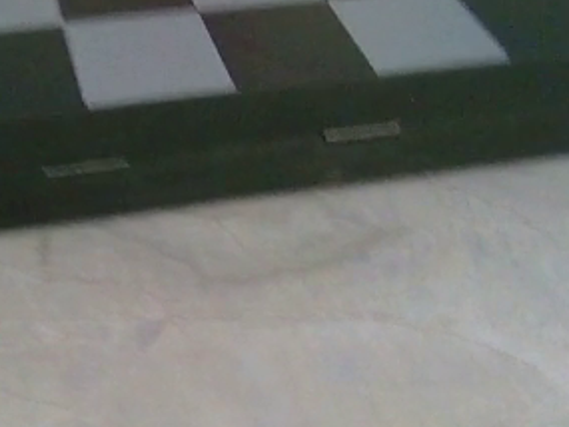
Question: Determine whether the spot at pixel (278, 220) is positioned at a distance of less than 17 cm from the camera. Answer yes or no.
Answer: No.

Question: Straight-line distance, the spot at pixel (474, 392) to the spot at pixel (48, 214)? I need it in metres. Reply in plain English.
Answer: The distance from the spot at pixel (474, 392) to the spot at pixel (48, 214) is 0.122 m.

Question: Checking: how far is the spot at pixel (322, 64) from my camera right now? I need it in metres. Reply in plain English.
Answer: The z-distance from the camera to the spot at pixel (322, 64) is 0.226 m.

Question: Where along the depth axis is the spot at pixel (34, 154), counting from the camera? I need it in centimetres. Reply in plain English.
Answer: The range from the camera to the spot at pixel (34, 154) is 19.9 cm.

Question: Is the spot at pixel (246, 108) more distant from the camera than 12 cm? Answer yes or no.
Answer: Yes.

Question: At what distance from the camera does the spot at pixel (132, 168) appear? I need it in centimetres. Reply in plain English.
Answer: Relative to the camera, the spot at pixel (132, 168) sits at a depth of 21.4 cm.

